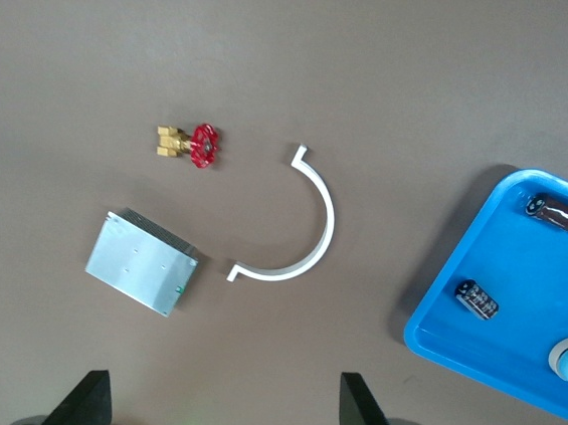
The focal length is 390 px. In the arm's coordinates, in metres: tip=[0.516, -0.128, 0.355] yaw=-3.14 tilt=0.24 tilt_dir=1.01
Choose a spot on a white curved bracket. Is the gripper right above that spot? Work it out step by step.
White curved bracket: pixel (282, 273)
Going straight down, the gripper lands at: (276, 214)
Error right in the picture ≈ 0.009 m
Error up in the picture ≈ -0.076 m
Picture right, in the arm's axes = (cos(yaw), sin(yaw)) = (cos(-3.14), sin(-3.14)) = (-1.000, -0.002)
Picture up, in the arm's axes = (-sin(yaw), cos(yaw)) = (0.002, -1.000)
Move = error right × picture right + error up × picture up = 0.009 × (-1.000, -0.002) + (-0.076) × (0.002, -1.000) = (-0.009, 0.076) m
New position = tip + move = (0.516, -0.128) + (-0.009, 0.076) = (0.507, -0.052) m
Length of the move = √((-0.009)² + 0.076²) = 0.077 m
Lined up (within 0.02 m)? 0.077 ≥ 0.02, so no
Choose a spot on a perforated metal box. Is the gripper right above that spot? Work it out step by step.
Perforated metal box: pixel (138, 256)
Going straight down, the gripper lands at: (276, 214)
Error right in the picture ≈ -0.179 m
Error up in the picture ≈ -0.051 m
Picture right, in the arm's axes = (cos(yaw), sin(yaw)) = (cos(-3.14), sin(-3.14)) = (-1.000, -0.002)
Picture up, in the arm's axes = (-sin(yaw), cos(yaw)) = (0.002, -1.000)
Move = error right × picture right + error up × picture up = -0.179 × (-1.000, -0.002) + (-0.051) × (0.002, -1.000) = (0.179, 0.051) m
New position = tip + move = (0.516, -0.128) + (0.179, 0.051) = (0.695, -0.077) m
Length of the move = √(0.179² + 0.051²) = 0.186 m
Lined up (within 0.02 m)? 0.186 ≥ 0.02, so no
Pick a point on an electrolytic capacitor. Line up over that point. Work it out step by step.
Electrolytic capacitor: pixel (470, 293)
Going straight down, the gripper lands at: (276, 214)
Error right in the picture ≈ 0.241 m
Error up in the picture ≈ -0.091 m
Picture right, in the arm's axes = (cos(yaw), sin(yaw)) = (cos(-3.14), sin(-3.14)) = (-1.000, -0.002)
Picture up, in the arm's axes = (-sin(yaw), cos(yaw)) = (0.002, -1.000)
Move = error right × picture right + error up × picture up = 0.241 × (-1.000, -0.002) + (-0.091) × (0.002, -1.000) = (-0.241, 0.091) m
New position = tip + move = (0.516, -0.128) + (-0.241, 0.091) = (0.275, -0.037) m
Length of the move = √((-0.241)² + 0.091²) = 0.258 m
Lined up to begin with (within 0.02 m)? 0.258 ≥ 0.02, so no
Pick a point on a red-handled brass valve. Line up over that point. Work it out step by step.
Red-handled brass valve: pixel (176, 143)
Going straight down, the gripper lands at: (276, 214)
Error right in the picture ≈ -0.119 m
Error up in the picture ≈ 0.092 m
Picture right, in the arm's axes = (cos(yaw), sin(yaw)) = (cos(-3.14), sin(-3.14)) = (-1.000, -0.002)
Picture up, in the arm's axes = (-sin(yaw), cos(yaw)) = (0.002, -1.000)
Move = error right × picture right + error up × picture up = -0.119 × (-1.000, -0.002) + 0.092 × (0.002, -1.000) = (0.119, -0.092) m
New position = tip + move = (0.516, -0.128) + (0.119, -0.092) = (0.635, -0.220) m
Length of the move = √(0.119² + (-0.092)²) = 0.150 m
Lined up to begin with (within 0.02 m)? 0.150 ≥ 0.02, so no
